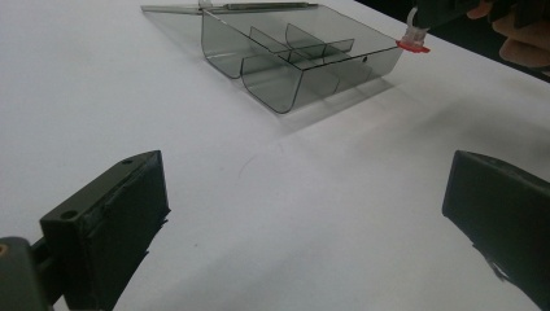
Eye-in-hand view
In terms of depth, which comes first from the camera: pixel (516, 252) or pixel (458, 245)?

pixel (516, 252)

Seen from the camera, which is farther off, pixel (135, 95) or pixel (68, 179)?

pixel (135, 95)

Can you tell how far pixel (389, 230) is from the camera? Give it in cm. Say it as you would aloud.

seventeen centimetres

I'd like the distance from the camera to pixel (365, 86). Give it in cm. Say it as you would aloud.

thirty-one centimetres

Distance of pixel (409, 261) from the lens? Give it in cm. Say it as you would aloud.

sixteen centimetres

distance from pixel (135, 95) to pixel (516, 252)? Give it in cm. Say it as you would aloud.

twenty-three centimetres

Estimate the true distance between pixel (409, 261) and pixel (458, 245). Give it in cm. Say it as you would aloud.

four centimetres

